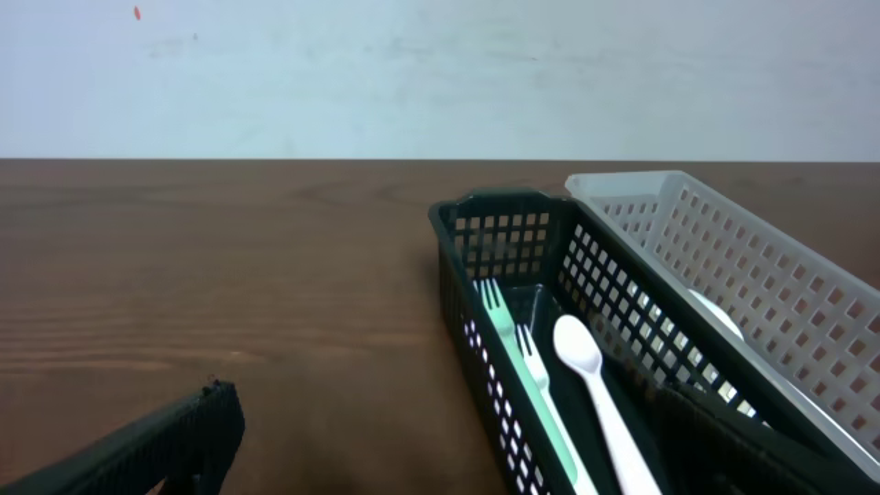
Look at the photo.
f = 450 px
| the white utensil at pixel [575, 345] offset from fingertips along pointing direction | 7.8 in |
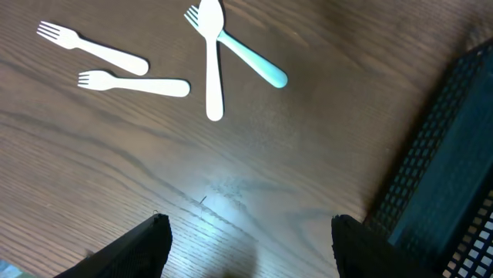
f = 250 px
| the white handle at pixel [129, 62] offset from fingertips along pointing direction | 11.1 in |
